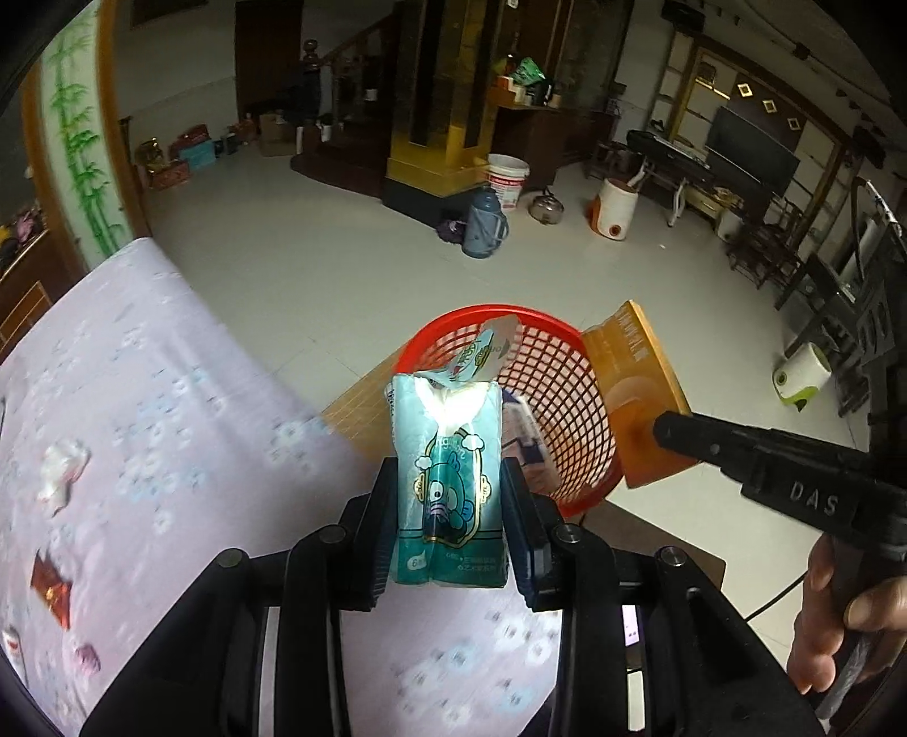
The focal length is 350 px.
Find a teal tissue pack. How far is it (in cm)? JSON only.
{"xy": [445, 428], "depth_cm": 11.3}
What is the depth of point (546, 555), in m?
0.07
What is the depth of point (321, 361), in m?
1.26
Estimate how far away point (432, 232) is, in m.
1.89
